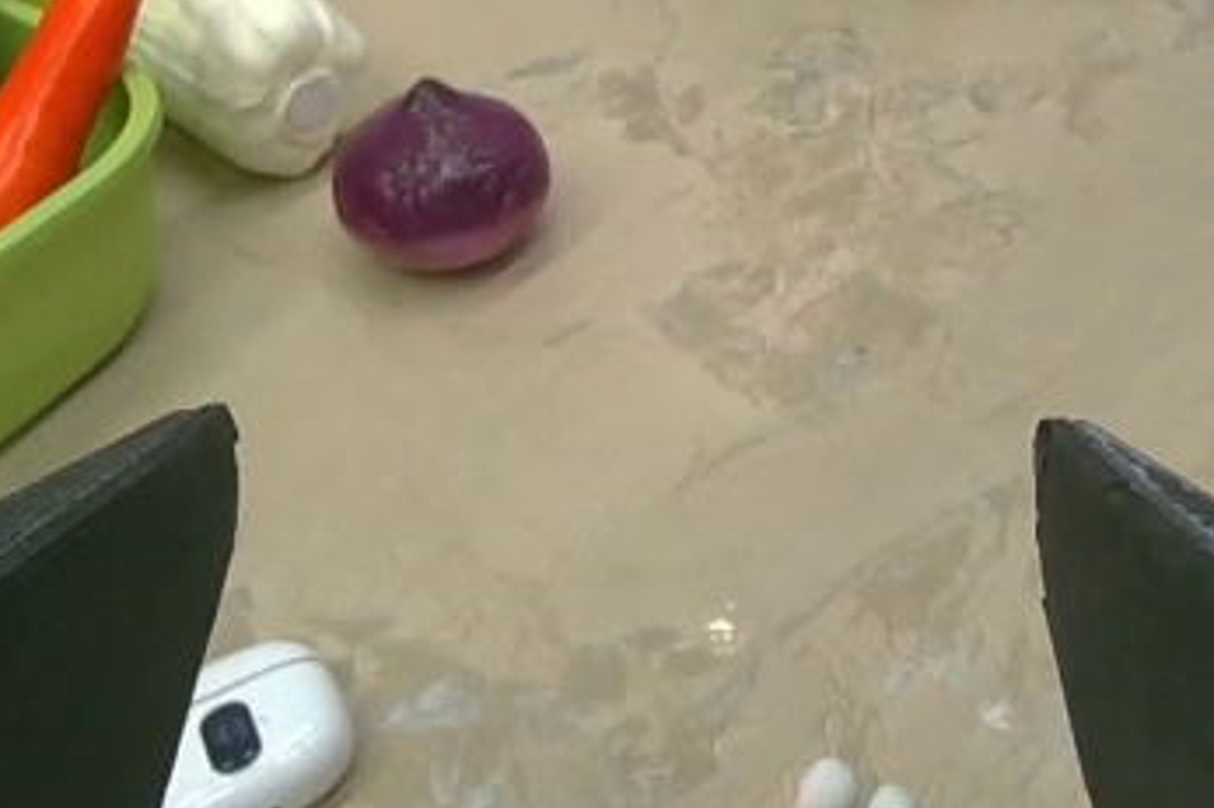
(1) Would you mind estimating how wide the red onion at (442, 173) is (cm)? Number only.
Solution: 7.1
(2) Quick one: depth of the red onion at (442, 173) (cm)? Number only.
Solution: 45.9
